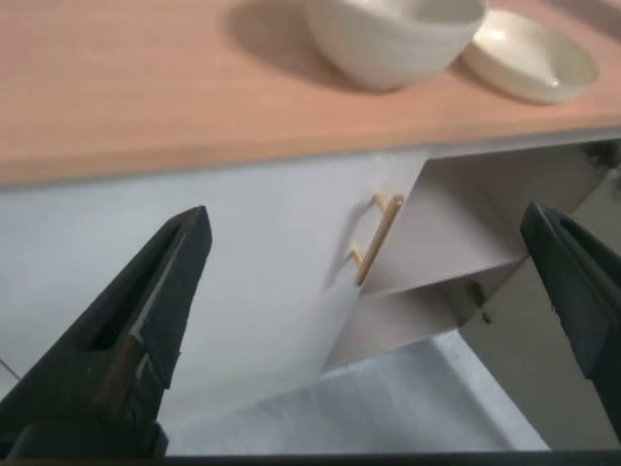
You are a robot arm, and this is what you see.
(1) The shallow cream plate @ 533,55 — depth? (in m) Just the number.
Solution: 0.436
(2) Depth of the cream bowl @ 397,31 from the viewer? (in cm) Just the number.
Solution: 26.6
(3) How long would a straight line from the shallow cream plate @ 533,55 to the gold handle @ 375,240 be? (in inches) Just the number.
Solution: 10.3
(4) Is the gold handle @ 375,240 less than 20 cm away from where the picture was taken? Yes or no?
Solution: No.
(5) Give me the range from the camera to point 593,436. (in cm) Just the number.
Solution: 70.9
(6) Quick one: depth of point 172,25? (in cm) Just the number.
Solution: 31.9
